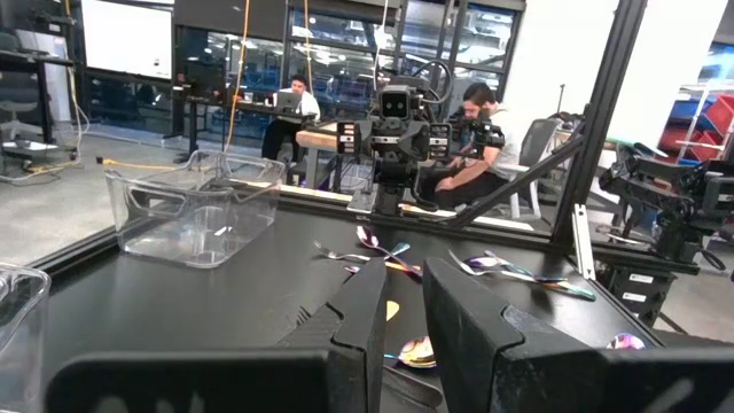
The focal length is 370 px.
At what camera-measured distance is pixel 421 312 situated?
457 mm

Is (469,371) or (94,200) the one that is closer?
(469,371)

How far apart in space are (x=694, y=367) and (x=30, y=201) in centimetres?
345.5

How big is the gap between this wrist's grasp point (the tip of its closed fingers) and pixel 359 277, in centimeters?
2.4

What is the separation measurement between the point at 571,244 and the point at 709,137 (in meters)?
4.56

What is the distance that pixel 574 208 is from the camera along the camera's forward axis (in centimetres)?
72.5

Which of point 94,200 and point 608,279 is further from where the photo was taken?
point 94,200

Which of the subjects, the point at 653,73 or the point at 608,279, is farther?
the point at 653,73

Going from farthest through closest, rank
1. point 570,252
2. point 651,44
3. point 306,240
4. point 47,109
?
point 651,44
point 47,109
point 570,252
point 306,240

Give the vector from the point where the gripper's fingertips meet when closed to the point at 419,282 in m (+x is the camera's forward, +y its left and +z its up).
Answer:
(0.422, -0.059, -0.085)

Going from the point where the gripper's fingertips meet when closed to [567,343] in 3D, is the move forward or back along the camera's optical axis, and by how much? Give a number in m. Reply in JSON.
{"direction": "back", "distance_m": 0.050}

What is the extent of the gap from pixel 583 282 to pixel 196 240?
1.991 ft

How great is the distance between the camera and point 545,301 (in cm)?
53.6

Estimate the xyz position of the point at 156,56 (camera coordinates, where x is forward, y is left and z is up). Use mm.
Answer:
(4201, 2446, 1750)

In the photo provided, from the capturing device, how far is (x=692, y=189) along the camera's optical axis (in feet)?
2.35

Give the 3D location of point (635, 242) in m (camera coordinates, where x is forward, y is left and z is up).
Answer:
(0.818, -0.590, -0.072)

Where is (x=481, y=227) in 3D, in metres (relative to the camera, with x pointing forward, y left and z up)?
(0.774, -0.230, -0.037)

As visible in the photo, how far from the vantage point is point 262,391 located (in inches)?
1.41

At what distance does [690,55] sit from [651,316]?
4425 mm

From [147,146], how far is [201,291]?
473.7 centimetres

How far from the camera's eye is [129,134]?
4.52 m

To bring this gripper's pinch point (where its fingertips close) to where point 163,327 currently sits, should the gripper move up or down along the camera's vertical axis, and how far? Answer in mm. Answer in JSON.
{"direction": "down", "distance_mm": 97}

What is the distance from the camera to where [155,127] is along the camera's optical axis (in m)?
4.56

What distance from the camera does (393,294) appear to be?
1.613ft

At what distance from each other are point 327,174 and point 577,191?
7.337 feet

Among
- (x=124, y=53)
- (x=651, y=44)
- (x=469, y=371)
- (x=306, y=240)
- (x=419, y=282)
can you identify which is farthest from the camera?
(x=124, y=53)

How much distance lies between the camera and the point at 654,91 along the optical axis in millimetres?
3883
